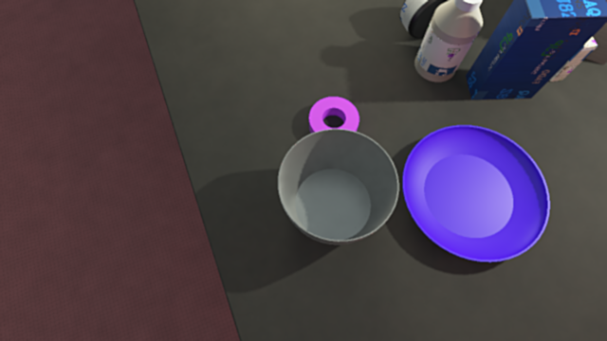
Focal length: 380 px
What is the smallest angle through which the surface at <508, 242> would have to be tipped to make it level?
29 degrees
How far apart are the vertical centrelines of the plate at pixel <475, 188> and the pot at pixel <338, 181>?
7 inches
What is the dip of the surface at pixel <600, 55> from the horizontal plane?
90 degrees
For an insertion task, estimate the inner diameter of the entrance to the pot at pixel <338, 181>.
5 inches
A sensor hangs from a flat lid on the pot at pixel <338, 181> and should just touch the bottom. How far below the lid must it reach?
3 inches
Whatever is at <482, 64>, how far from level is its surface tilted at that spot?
90 degrees
